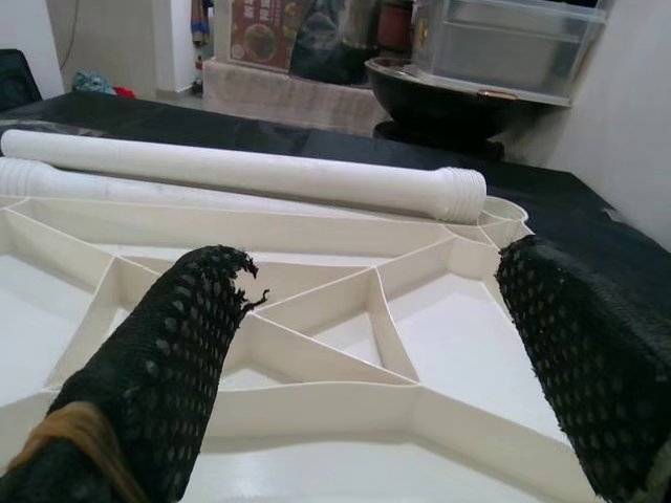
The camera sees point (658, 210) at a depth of 50.2 centimetres.
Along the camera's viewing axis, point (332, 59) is 107.8 centimetres out.
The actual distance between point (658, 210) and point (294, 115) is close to 85.9 centimetres.
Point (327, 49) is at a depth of 106.5 centimetres.
